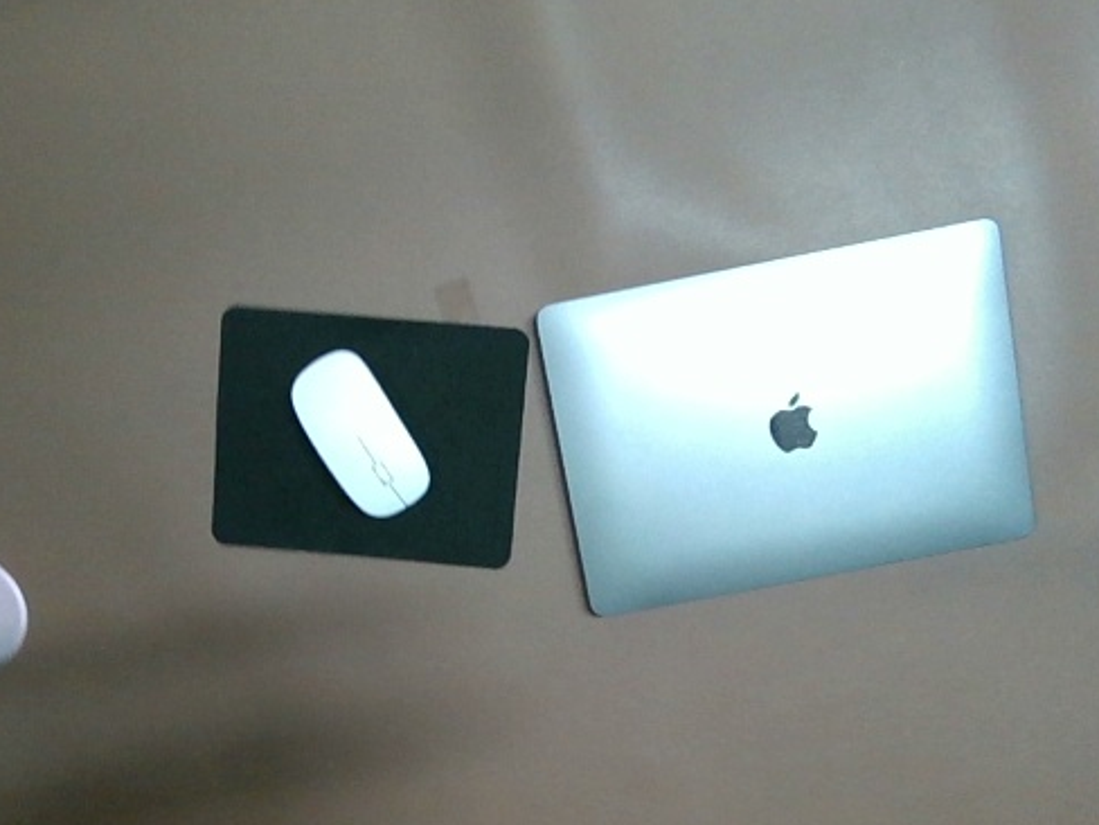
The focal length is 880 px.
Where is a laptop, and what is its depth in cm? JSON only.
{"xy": [796, 418], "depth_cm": 57.4}
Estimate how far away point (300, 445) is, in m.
0.592
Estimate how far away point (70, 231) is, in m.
0.577
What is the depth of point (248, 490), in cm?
59.7
